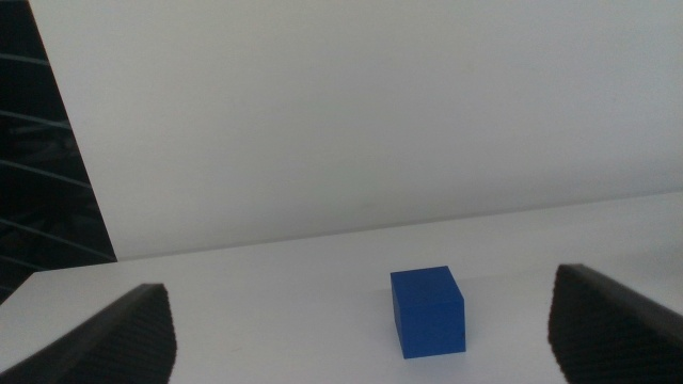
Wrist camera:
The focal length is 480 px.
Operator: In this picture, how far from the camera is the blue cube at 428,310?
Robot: about 37.1 cm
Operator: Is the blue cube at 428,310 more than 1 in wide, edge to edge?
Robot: yes
